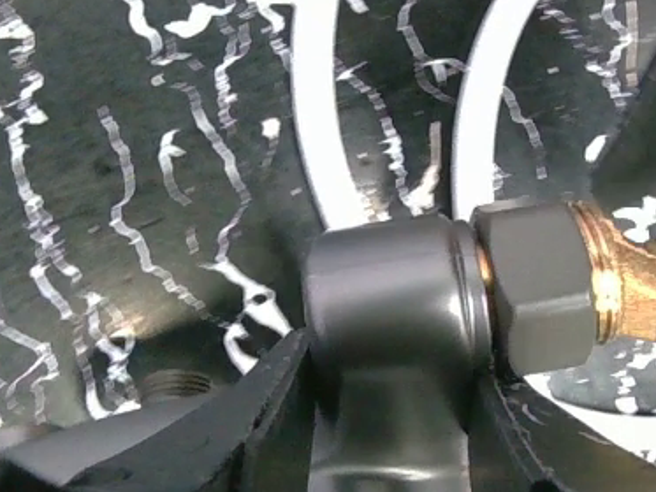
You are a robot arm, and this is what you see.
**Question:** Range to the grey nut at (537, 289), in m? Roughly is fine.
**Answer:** 0.10 m

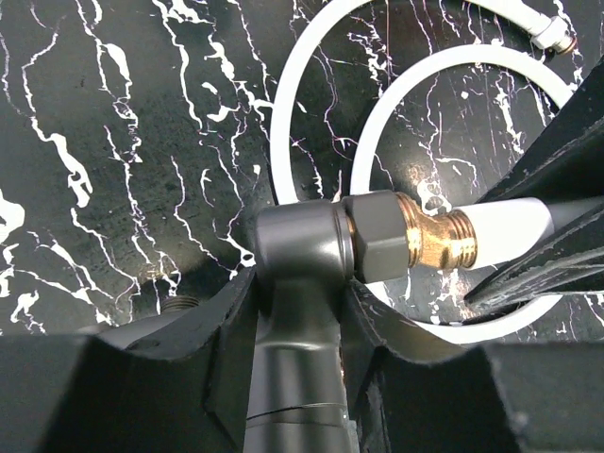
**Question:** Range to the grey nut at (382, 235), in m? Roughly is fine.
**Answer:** 0.10 m

